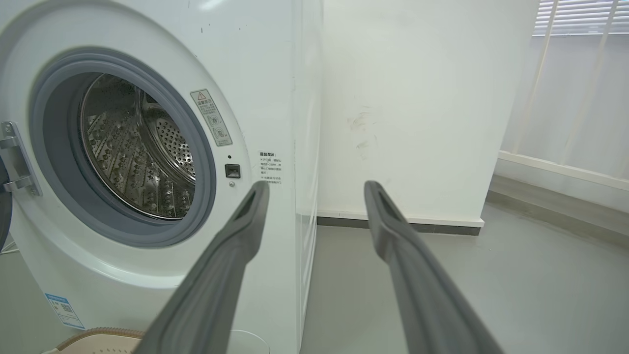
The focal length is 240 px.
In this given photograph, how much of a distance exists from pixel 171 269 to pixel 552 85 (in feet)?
5.685

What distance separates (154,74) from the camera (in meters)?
0.329

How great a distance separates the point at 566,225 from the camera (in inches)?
41.96

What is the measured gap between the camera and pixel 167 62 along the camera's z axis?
321mm

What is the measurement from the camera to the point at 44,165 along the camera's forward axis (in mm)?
411

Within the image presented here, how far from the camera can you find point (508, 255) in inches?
35.93

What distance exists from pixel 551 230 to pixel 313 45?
4.377 ft

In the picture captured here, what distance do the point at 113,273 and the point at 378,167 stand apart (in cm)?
85.8

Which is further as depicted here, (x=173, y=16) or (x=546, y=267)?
(x=546, y=267)

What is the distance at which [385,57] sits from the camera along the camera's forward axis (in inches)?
32.39

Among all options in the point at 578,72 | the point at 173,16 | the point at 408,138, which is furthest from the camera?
the point at 578,72

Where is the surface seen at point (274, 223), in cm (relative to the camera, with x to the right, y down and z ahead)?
(-6.0, 7.8, 37.8)

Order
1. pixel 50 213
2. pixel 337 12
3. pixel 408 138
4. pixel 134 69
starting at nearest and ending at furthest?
pixel 134 69
pixel 50 213
pixel 337 12
pixel 408 138

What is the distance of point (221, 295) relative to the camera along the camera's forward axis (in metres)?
0.064

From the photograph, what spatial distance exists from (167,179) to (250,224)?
0.769m

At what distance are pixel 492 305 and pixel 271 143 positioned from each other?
2.732ft

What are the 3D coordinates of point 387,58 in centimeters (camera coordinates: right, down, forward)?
(25.5, -39.4, 82.3)

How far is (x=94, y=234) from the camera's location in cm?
46.0

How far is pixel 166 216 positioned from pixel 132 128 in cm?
36.0

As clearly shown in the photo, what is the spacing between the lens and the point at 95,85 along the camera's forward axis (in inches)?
17.82

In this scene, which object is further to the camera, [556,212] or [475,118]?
[556,212]

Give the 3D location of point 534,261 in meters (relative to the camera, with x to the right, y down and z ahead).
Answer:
(0.838, 0.332, 0.878)
